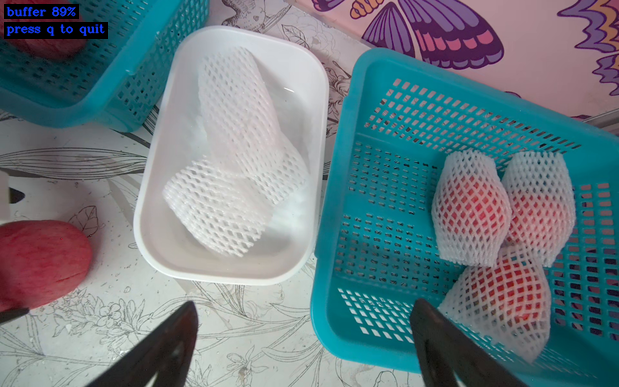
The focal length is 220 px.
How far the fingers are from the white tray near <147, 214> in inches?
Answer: 7.0
